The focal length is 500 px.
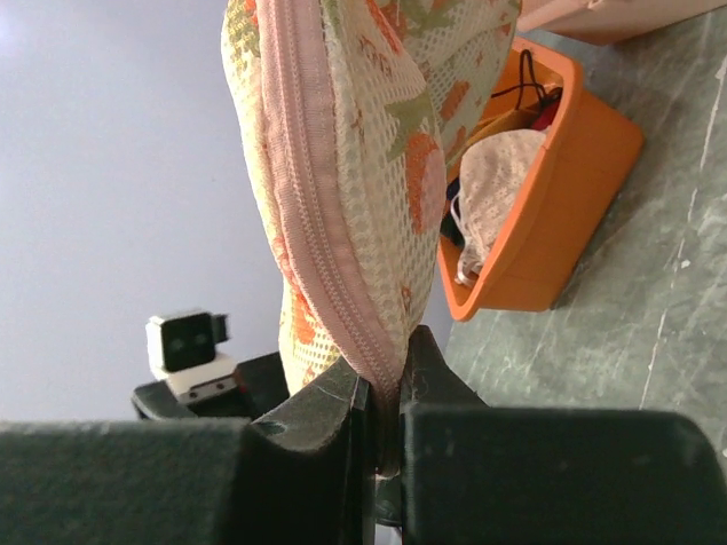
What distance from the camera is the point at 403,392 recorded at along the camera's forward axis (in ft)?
0.302

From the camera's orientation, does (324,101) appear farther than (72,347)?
No

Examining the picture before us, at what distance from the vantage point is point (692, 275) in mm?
349

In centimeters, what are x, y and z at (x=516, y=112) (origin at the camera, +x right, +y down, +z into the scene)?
(18.8, -19.5, 58.8)

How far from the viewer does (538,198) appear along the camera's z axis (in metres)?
0.423

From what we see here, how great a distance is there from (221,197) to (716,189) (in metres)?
0.708

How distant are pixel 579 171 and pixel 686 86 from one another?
0.116m

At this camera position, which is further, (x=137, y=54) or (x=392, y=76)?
(x=137, y=54)

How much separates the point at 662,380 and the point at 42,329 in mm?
894

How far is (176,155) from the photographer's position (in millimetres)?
840

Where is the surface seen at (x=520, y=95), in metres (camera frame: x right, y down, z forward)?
(0.194, -0.218, 0.592)

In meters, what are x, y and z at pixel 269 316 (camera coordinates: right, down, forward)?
(-0.155, 0.074, 0.862)

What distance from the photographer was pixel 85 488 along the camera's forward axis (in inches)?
1.29

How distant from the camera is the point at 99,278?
852 mm

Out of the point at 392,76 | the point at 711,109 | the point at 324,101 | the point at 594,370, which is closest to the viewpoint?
the point at 324,101

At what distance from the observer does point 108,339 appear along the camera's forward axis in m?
0.859

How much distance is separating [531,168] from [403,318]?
361 millimetres

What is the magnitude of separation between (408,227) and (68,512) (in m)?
0.084

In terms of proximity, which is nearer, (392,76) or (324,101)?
(324,101)

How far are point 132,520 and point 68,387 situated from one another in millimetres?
968

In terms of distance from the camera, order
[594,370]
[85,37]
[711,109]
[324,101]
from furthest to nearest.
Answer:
[85,37]
[594,370]
[711,109]
[324,101]

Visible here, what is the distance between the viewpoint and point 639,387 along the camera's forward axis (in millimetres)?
375

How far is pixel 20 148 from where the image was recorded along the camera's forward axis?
0.833 metres
